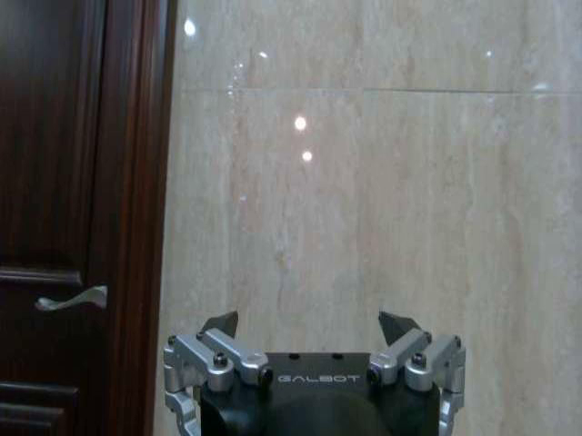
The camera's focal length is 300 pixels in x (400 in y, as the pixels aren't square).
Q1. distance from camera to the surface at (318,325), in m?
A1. 0.366

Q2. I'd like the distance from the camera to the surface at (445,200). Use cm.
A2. 36.4

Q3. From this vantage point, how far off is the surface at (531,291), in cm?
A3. 35.1

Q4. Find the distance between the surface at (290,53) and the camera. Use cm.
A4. 39.1

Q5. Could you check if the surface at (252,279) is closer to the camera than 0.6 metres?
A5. yep

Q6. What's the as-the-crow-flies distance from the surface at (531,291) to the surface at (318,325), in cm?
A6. 25.3

